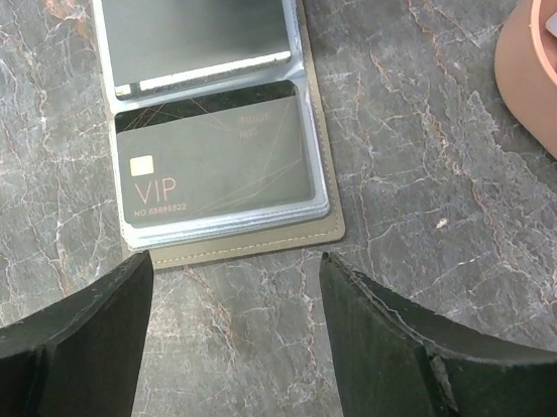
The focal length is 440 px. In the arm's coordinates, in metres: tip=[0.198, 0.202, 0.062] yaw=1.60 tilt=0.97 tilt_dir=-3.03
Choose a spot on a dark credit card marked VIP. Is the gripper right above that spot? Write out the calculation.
Dark credit card marked VIP: at (214, 162)
Spot straight below the gripper: (251, 256)
Error right in the picture ≈ -0.016 m
Error up in the picture ≈ 0.042 m
Picture right, in the arm's axes = (cos(yaw), sin(yaw)) = (cos(1.60), sin(1.60)) = (-0.029, 1.000)
Picture up, in the arm's axes = (-sin(yaw), cos(yaw)) = (-1.000, -0.029)
Move = error right × picture right + error up × picture up = -0.016 × (-0.029, 1.000) + 0.042 × (-1.000, -0.029) = (-0.042, -0.017) m
Target = tip + move = (0.198, 0.202) + (-0.042, -0.017) = (0.156, 0.185) m
Distance to move = √((-0.042)² + (-0.017)²) = 0.045 m
Lined up (within 0.02 m)? 0.045 ≥ 0.02, so no
